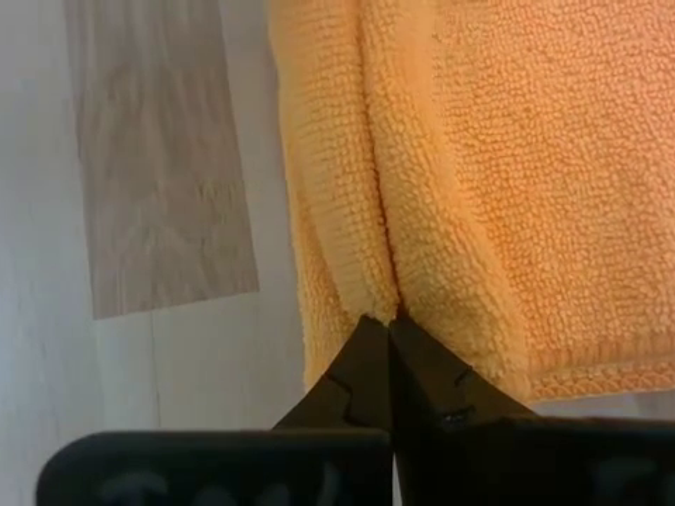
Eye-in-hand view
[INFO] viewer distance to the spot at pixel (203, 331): 116 mm
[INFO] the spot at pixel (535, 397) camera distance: 110 mm
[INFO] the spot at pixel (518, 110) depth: 117 mm
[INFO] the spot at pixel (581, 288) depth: 112 mm
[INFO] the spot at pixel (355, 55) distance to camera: 108 mm
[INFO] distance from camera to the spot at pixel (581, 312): 111 mm
